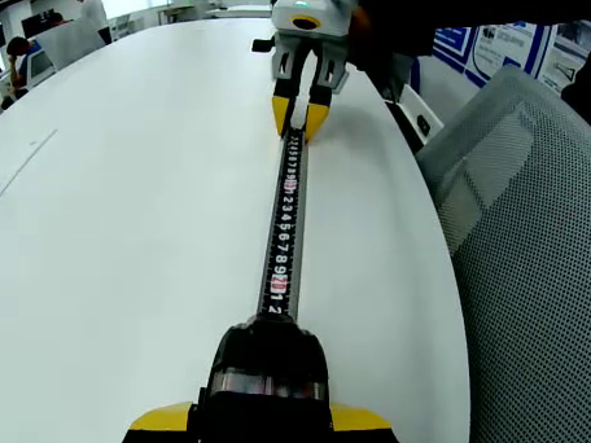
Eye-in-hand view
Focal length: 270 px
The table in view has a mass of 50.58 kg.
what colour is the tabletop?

White

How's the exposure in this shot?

It's bright, with the tabletop close to washed out.

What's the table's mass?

50.58 kg

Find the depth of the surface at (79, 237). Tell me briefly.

Somewhere near 19.8cm.

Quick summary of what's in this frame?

A black measuring tape with pale numbers is stretched over a white table between two grippers with yellow parts, with a grey mesh surface to the right.

